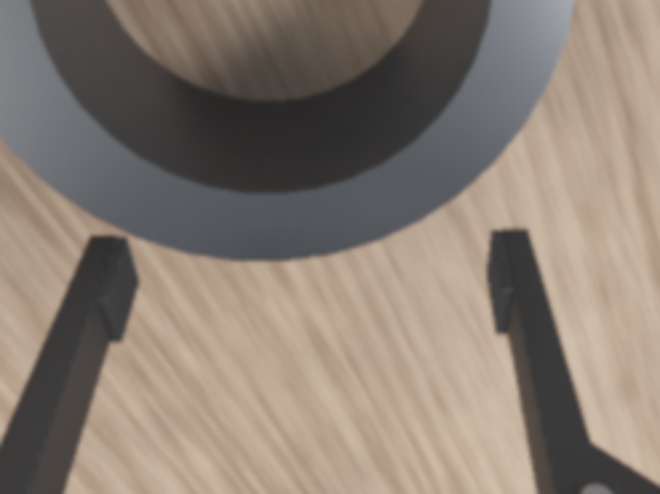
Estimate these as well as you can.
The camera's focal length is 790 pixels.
Q: Compute the depth of pixel (530, 487) in camera coordinates. (in cm)
A: 26.6
Q: How far is it from pixel (239, 335) over to pixel (22, 41) in cm?
A: 11.3
Q: Order pixel (239, 335) and pixel (308, 36) by distance to the camera: which is closest?
A: pixel (308, 36)
